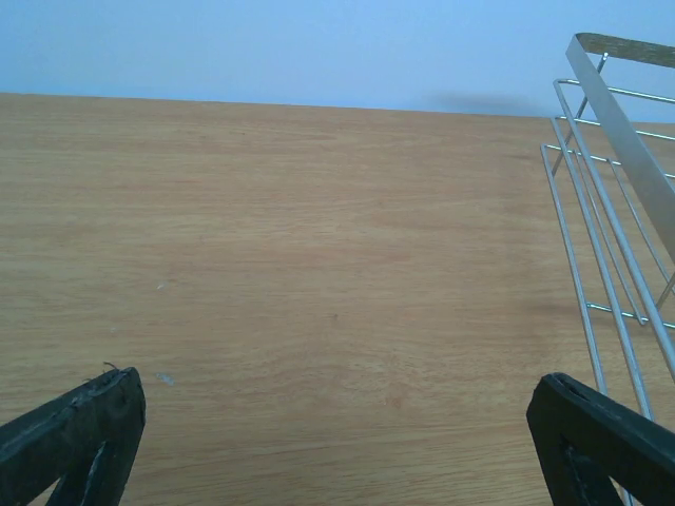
Of the spot at pixel (35, 75) and the spot at pixel (257, 381), the one with the larger depth is the spot at pixel (35, 75).
Of the spot at pixel (329, 374) and the spot at pixel (431, 256), the more distant from the viewpoint is the spot at pixel (431, 256).
In the depth comparison of the spot at pixel (475, 131) and the spot at pixel (385, 433), the closer one is the spot at pixel (385, 433).
Taking depth into account, the spot at pixel (329, 374) and the spot at pixel (475, 131) are 32.7 cm apart.
Looking through the camera, the spot at pixel (36, 30) is about 36.0 cm away.
The direct distance between the spot at pixel (36, 30) and the spot at pixel (35, 75) works out to 4.3 cm.
distance from the spot at pixel (431, 256) to the spot at pixel (257, 381) is roughly 14.3 cm
